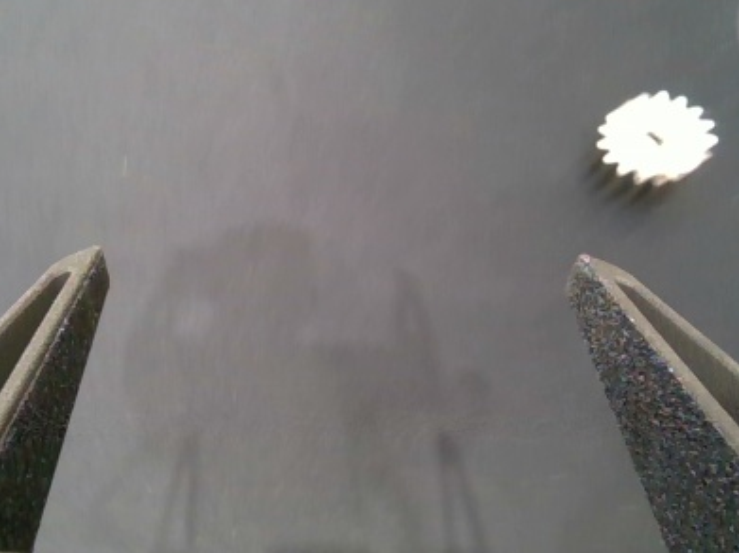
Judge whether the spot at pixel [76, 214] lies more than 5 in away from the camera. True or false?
true

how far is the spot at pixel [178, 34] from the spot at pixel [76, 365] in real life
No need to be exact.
26 cm or so.

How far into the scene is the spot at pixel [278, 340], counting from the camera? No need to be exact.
It's about 26 cm away.

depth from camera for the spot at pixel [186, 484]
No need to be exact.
About 24 cm from the camera.

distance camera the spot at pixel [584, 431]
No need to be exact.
I'd say 26 cm.

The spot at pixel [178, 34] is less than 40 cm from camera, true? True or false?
true

